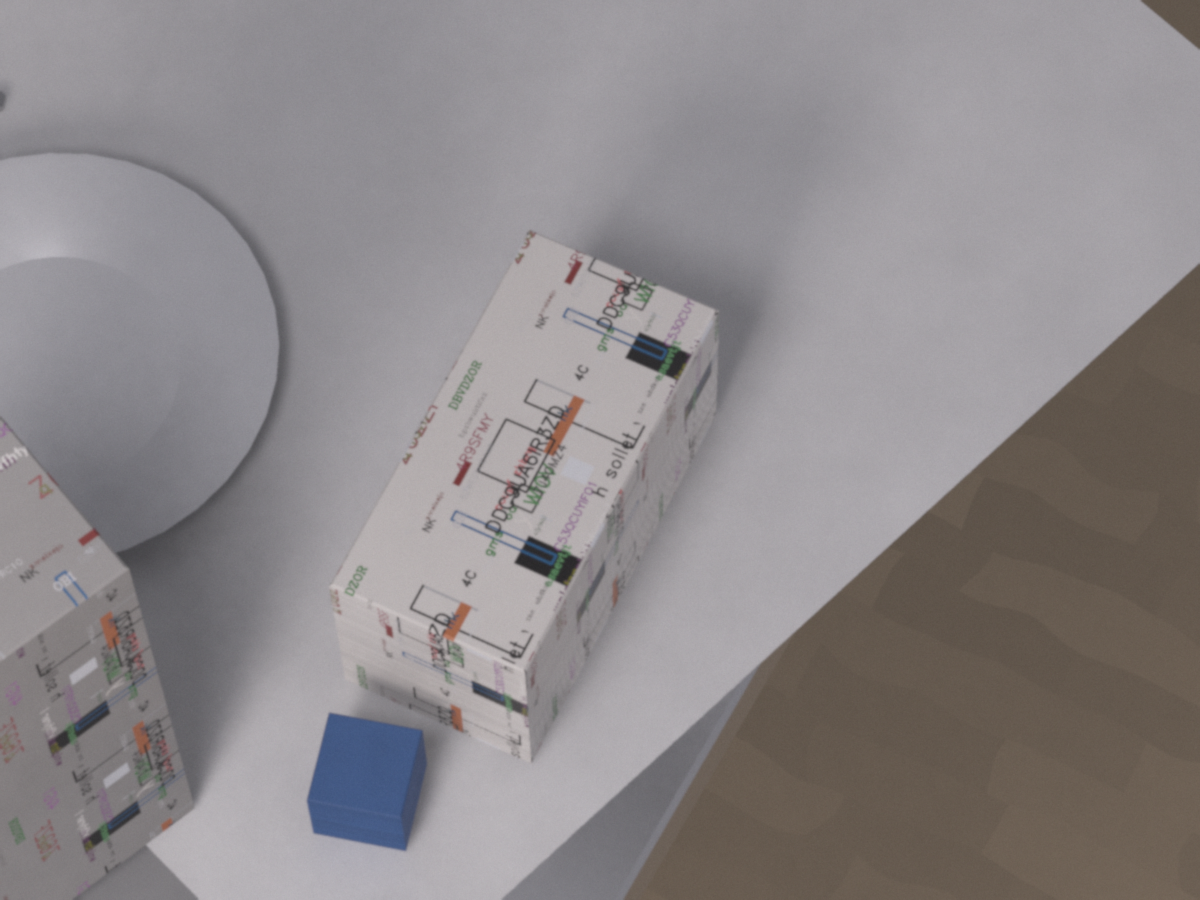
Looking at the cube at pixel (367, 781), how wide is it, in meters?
0.03m
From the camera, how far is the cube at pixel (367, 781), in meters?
1.24m
